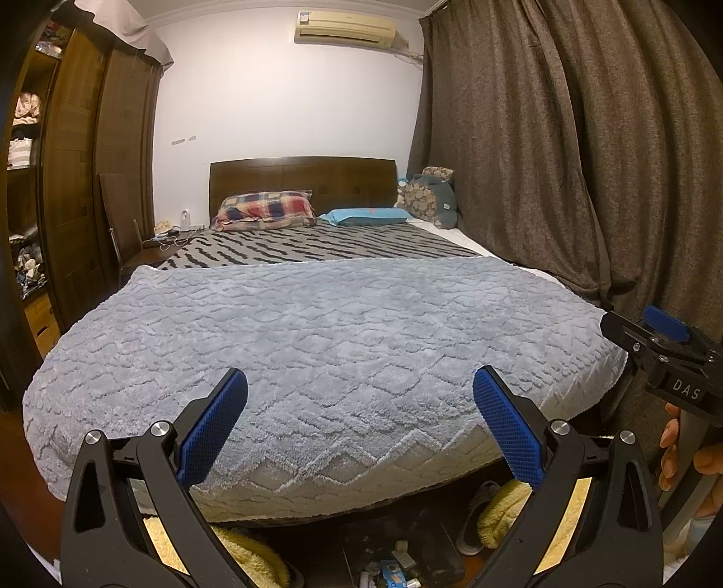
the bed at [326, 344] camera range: 0.48 m
